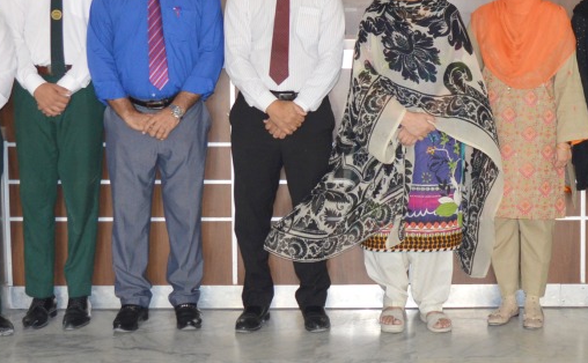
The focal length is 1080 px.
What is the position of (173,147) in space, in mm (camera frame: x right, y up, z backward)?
(-523, 153, -4849)

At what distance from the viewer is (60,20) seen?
4.87 metres

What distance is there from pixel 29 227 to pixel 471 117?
6.75 feet

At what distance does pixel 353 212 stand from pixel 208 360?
842 millimetres

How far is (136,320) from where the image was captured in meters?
4.96

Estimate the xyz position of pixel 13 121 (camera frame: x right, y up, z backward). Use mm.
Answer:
(-1304, 286, -5283)

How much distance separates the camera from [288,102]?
4.69m

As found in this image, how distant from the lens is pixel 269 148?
4763 millimetres

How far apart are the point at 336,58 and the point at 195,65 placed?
62 centimetres

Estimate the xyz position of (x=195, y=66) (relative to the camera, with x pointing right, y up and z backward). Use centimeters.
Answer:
(-43, 51, -480)

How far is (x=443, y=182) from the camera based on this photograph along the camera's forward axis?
463 cm

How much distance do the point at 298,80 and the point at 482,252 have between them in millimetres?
1105

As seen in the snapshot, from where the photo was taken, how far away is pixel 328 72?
4719 millimetres

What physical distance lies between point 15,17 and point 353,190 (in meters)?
1.68

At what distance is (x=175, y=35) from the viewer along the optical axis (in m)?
4.76

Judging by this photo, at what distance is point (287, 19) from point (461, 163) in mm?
990

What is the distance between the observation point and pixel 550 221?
4.70 metres

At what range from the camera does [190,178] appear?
16.1 ft
